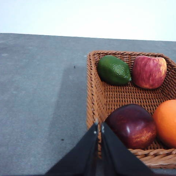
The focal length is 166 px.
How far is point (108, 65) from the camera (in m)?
0.35
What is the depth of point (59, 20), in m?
0.66
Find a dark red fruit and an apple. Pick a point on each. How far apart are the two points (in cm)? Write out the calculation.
Dark red fruit: pixel (133, 125), depth ≈ 19.9 cm
Apple: pixel (149, 71), depth ≈ 33.2 cm
Difference across the image ≈ 9.6 cm
Depth difference = 33.2 − 19.9 = 13.3 cm
Distance = √(difference across the image² + depth difference²) = √(9.6² + 13.3²) = 16.4 cm
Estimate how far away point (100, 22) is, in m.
0.68
